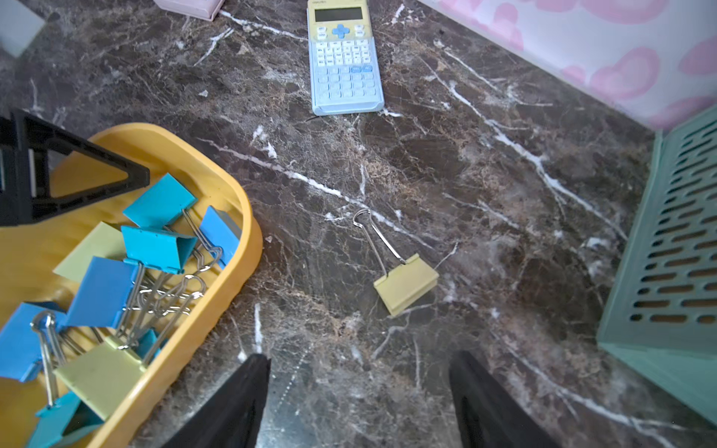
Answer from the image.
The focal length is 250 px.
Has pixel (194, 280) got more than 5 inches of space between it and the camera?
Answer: Yes.
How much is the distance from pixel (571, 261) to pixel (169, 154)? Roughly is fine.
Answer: 16 inches.
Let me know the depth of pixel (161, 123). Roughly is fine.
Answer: 11 inches.
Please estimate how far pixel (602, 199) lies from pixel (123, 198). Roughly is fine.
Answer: 19 inches.
